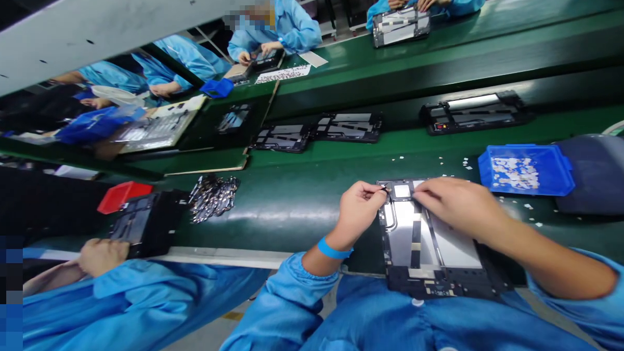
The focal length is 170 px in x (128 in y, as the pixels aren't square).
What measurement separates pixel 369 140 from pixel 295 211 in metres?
0.36

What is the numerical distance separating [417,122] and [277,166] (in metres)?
0.51

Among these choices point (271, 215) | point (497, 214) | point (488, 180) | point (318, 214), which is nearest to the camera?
point (497, 214)

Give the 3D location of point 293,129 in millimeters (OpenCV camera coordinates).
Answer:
(-67, -234, 657)

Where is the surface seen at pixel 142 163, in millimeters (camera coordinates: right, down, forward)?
(-779, -77, 976)

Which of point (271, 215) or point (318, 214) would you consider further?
point (271, 215)

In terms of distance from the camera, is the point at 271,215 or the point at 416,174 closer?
the point at 416,174

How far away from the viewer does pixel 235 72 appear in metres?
1.08

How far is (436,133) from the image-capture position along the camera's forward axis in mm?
412

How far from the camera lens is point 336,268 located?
315 millimetres

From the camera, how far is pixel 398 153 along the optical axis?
44.5cm

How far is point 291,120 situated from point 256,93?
0.38 metres

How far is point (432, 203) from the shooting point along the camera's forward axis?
0.22 metres

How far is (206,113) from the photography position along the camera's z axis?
100.1 cm

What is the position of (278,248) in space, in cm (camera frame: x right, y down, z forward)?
(-8.6, 25.9, 48.6)

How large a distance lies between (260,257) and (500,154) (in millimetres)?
723

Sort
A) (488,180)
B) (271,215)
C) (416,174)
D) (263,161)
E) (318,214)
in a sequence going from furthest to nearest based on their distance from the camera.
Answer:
(263,161), (271,215), (318,214), (416,174), (488,180)

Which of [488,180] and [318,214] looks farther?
[318,214]

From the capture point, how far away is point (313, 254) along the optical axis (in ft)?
1.00

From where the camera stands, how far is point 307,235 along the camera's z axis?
0.45 meters

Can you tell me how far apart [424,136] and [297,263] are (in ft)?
1.74

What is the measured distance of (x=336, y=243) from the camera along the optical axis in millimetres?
281

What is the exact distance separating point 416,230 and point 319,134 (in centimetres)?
47.6
